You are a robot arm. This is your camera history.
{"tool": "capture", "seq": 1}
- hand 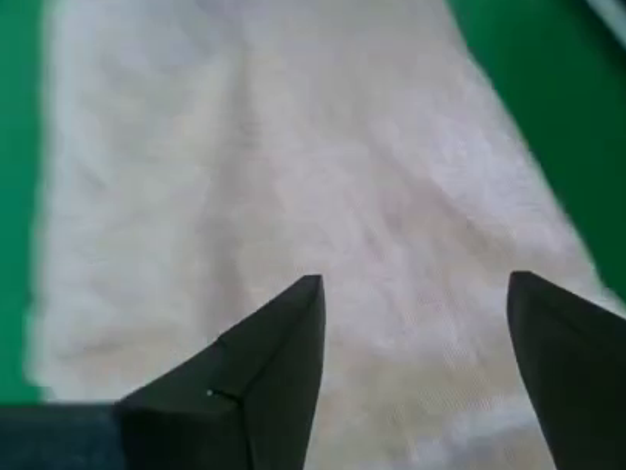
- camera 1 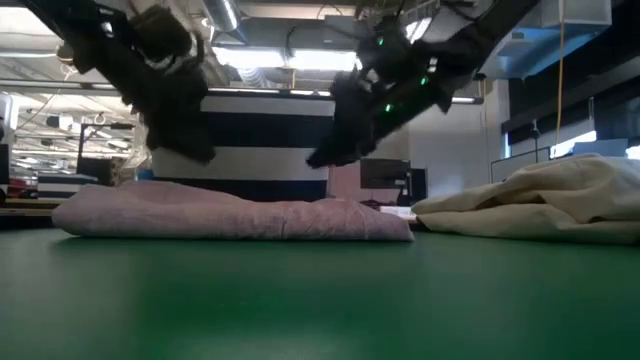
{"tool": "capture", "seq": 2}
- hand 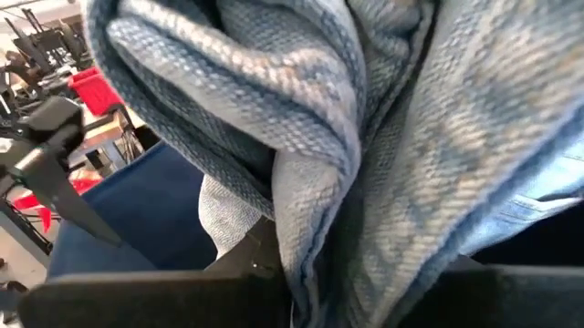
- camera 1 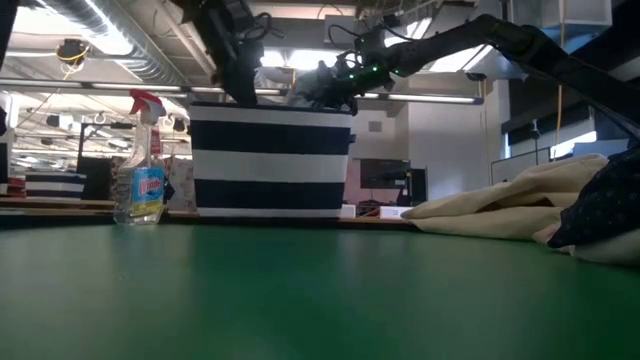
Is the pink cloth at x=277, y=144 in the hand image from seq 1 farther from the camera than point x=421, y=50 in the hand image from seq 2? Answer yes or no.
Yes.
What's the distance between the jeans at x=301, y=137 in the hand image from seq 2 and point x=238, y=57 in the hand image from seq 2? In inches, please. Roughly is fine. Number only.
1
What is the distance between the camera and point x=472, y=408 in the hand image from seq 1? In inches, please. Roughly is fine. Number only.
7
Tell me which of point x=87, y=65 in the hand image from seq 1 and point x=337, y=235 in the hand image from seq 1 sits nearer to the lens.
point x=337, y=235 in the hand image from seq 1
